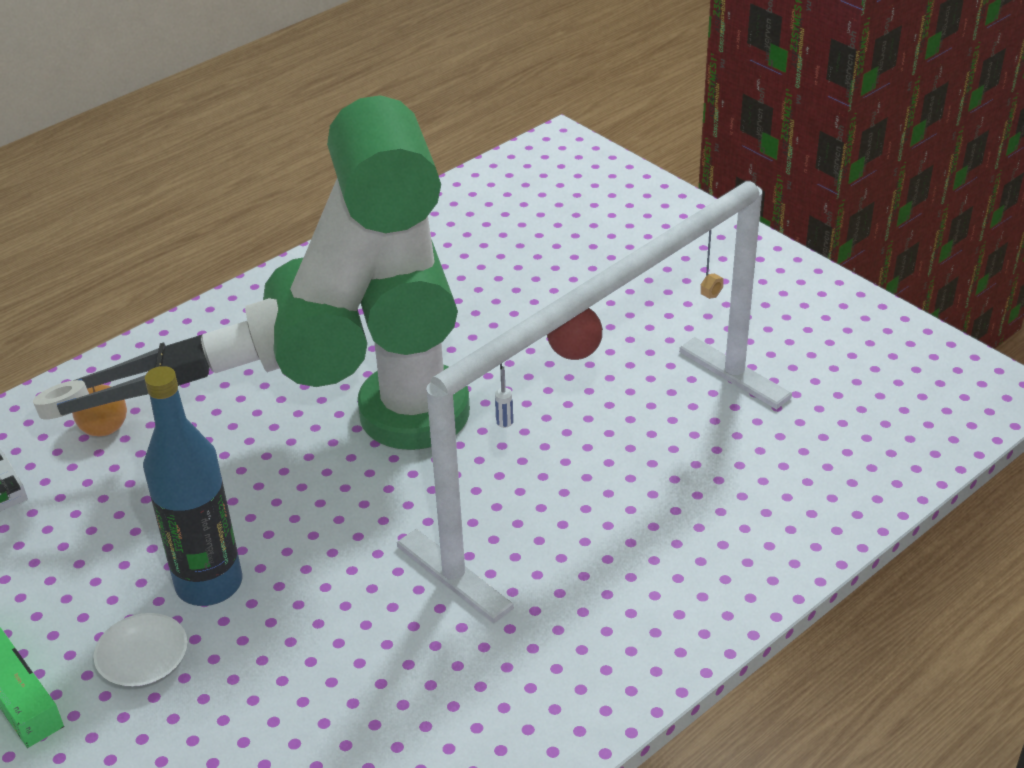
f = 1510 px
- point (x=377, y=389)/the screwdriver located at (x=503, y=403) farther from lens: Point (x=377, y=389)
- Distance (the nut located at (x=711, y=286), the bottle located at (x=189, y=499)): 0.64 metres
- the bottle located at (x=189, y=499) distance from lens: 1.56 metres
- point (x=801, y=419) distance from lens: 1.86 metres
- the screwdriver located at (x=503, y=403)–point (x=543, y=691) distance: 0.30 metres
